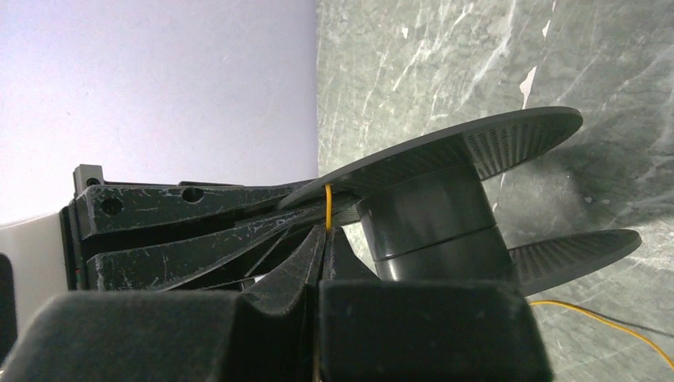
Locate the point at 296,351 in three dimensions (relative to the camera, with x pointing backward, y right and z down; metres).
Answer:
(-0.055, -0.007, 0.026)

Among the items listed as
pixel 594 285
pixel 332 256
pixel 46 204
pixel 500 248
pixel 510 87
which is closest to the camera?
pixel 332 256

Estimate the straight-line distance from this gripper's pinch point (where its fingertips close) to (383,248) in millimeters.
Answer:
45

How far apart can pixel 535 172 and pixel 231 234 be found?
0.223 meters

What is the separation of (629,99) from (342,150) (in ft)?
1.555

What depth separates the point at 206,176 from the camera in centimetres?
74.7

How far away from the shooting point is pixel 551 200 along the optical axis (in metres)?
0.250

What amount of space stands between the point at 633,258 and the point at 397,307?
244 millimetres

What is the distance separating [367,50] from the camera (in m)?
0.478

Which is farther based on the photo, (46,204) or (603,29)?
(46,204)

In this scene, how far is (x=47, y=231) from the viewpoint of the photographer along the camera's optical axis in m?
0.147

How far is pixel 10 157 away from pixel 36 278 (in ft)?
2.119

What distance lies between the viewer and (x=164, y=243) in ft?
0.491

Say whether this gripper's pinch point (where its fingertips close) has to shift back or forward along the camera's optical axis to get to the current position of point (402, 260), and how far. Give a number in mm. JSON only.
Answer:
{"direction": "forward", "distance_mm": 27}

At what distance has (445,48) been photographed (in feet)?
1.074

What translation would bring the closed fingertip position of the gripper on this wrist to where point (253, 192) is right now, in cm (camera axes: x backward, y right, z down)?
(-1.9, -3.8, -1.7)

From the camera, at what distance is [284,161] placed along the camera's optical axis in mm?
797

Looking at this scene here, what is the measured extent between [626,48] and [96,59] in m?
0.707

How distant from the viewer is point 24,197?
635 mm

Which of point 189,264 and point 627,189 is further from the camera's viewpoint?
point 627,189

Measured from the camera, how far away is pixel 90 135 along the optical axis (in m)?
0.628

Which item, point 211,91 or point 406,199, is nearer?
point 406,199

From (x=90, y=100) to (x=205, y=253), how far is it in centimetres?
61.9

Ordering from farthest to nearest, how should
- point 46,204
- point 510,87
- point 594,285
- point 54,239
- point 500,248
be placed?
1. point 46,204
2. point 510,87
3. point 594,285
4. point 500,248
5. point 54,239

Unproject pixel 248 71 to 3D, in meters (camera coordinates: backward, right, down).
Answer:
(-0.674, -0.186, -0.231)

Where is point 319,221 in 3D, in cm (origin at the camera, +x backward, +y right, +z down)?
(-17.8, -1.2, 1.7)

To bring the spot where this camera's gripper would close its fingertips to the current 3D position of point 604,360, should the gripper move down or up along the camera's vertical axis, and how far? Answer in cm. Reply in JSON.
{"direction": "down", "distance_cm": 9.8}
